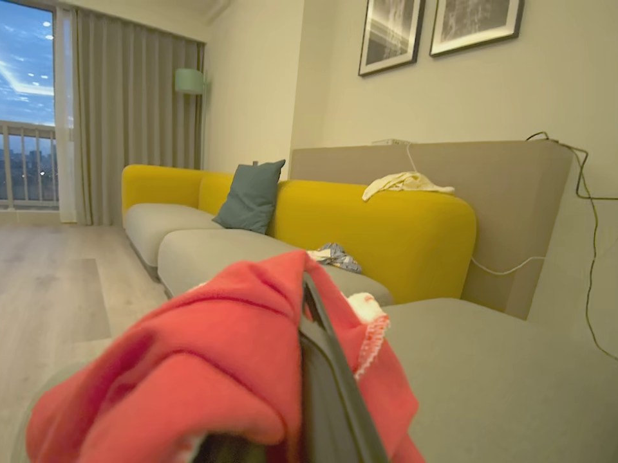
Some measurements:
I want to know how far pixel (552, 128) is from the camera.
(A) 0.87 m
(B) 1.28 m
(B)
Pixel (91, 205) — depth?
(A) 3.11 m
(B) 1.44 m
(A)
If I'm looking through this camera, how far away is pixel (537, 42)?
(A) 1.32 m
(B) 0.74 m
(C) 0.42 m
(A)
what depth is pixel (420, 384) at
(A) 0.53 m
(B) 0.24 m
(A)
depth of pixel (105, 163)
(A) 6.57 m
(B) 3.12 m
(B)
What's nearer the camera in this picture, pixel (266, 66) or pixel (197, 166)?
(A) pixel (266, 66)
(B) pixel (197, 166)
(A)
